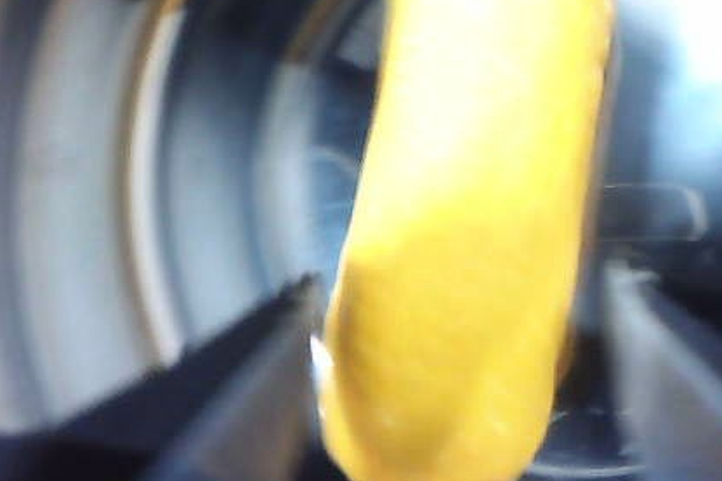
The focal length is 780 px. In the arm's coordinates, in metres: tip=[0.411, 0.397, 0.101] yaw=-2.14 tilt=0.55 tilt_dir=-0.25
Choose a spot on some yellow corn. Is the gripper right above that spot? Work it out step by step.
Yellow corn: pixel (474, 127)
Going straight down, the gripper lands at: (478, 292)
Gap right in the image ≈ 0.002 m
Gap up in the image ≈ 0.027 m
Image right, in the arm's axes = (cos(yaw), sin(yaw)) = (cos(-2.14), sin(-2.14)) = (-0.539, -0.842)
Image up, in the arm's axes = (-sin(yaw), cos(yaw)) = (0.842, -0.539)
Move = gap right × image right + gap up × image up = 0.002 × (-0.539, -0.842) + 0.027 × (0.842, -0.539) = (0.022, -0.016) m
Goal = tip + move = (0.411, 0.397) + (0.022, -0.016) = (0.433, 0.381) m
Length of the move = √(0.022² + (-0.016)²) = 0.027 m
Lined up (within 0.02 m)? 0.027 ≥ 0.02, so no
